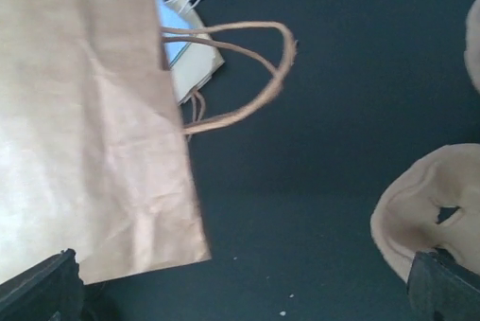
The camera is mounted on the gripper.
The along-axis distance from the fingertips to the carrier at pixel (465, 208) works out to 16.2 cm.
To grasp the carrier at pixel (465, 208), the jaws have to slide right.
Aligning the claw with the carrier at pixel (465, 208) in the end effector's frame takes 17.1 cm to the right and 9.6 cm down.
